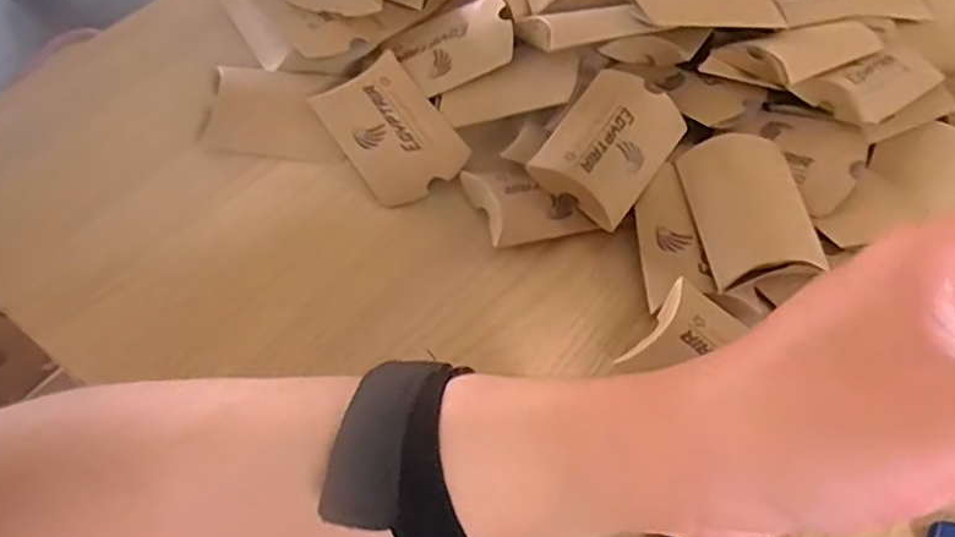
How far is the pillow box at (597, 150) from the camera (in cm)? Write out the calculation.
Endpoints: (642, 78), (557, 194)
Actual size ≈ 7.8 cm
Apparent size = √((642 − 557)² + (194 − 78)²) = 144 px
Focal length ≈ 700 px
Depth = focal length × actual size ÷ apparent size = 700 × 7.8 ÷ 144 = 37.9 cm
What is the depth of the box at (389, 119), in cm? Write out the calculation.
Endpoints: (342, 83), (424, 197)
Actual size ≈ 8.1 cm
Apparent size = √((424 − 342)² + (197 − 83)²) = 140 px
Depth = focal length × actual size ÷ apparent size = 700 × 8.1 ÷ 140 = 40.5 cm
